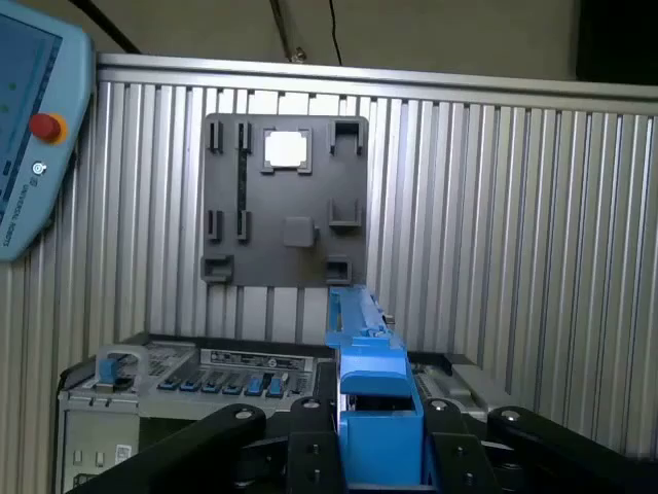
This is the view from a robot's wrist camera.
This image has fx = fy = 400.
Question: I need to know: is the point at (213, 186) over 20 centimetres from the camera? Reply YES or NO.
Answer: YES

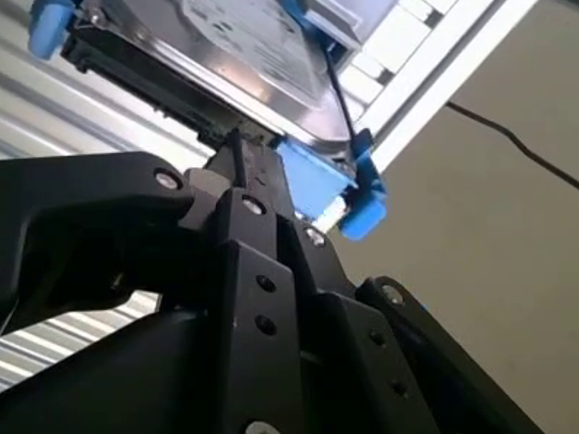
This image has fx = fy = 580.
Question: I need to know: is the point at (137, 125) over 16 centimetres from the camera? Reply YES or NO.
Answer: YES

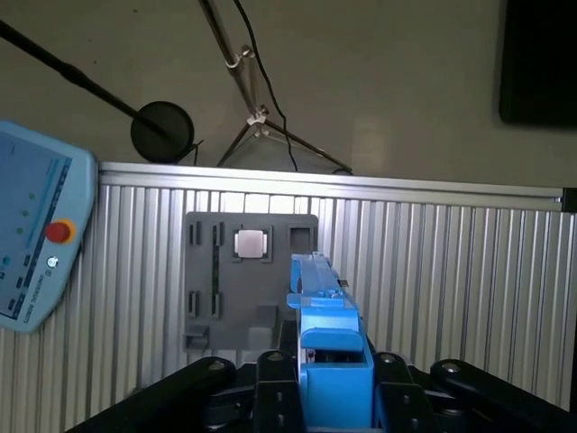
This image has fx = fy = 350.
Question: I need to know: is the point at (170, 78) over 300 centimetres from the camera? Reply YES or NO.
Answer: NO

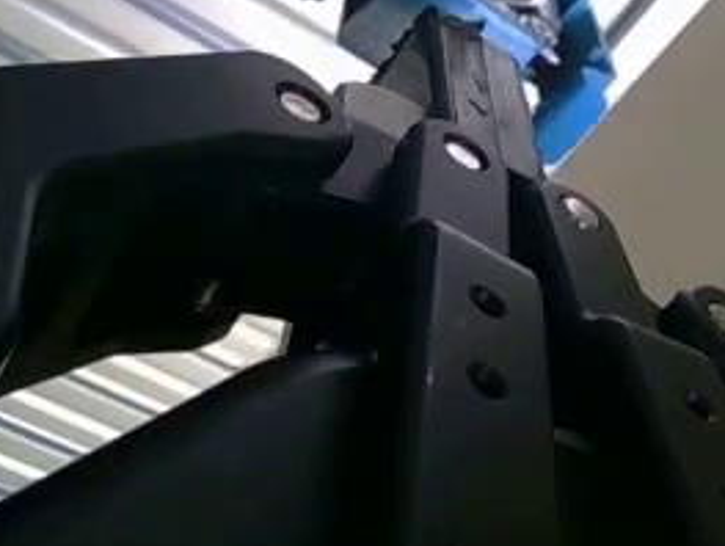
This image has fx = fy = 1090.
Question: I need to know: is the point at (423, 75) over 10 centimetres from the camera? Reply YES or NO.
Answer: YES

